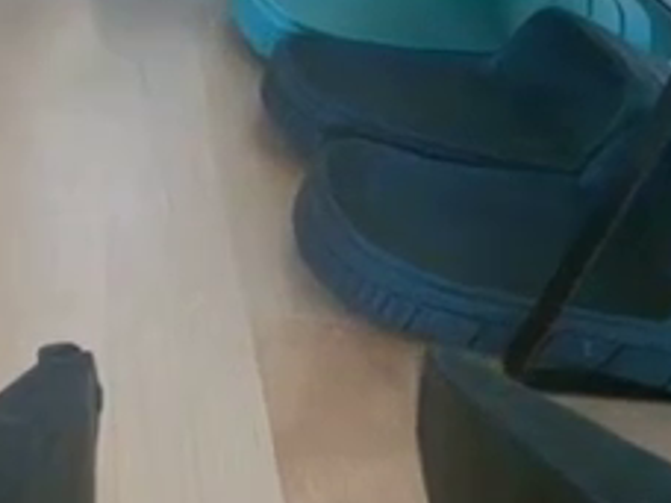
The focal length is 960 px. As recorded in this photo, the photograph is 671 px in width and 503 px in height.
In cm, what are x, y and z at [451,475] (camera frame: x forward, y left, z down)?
(9.9, -1.1, 2.3)

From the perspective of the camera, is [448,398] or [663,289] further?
[663,289]

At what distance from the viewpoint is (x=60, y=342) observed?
28.7 centimetres

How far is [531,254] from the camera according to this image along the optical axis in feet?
1.160

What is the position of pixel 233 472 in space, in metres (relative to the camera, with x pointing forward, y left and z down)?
(0.272, 0.030, 0.063)

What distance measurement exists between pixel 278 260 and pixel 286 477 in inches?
3.85

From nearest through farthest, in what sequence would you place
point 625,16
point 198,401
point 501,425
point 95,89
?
point 501,425
point 198,401
point 95,89
point 625,16

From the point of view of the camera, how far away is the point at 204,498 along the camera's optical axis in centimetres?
26.2

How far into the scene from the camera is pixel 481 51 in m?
0.464

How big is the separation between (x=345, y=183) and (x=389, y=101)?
76 mm

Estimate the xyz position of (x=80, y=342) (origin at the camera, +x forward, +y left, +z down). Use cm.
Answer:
(29.0, 8.0, 2.9)

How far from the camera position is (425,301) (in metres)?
0.322

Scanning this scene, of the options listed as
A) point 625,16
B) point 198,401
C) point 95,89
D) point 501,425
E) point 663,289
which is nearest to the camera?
point 501,425

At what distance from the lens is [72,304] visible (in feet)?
0.990

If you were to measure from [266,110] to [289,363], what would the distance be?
13.6 cm

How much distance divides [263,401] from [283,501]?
3.7 centimetres

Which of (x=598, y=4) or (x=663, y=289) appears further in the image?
(x=598, y=4)

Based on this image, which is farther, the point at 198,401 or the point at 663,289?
the point at 663,289

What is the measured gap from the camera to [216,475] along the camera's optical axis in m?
0.269

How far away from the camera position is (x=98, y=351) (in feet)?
0.952

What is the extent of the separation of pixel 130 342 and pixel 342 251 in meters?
0.077

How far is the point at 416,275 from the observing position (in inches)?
12.62

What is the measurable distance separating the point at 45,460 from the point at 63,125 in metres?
0.323
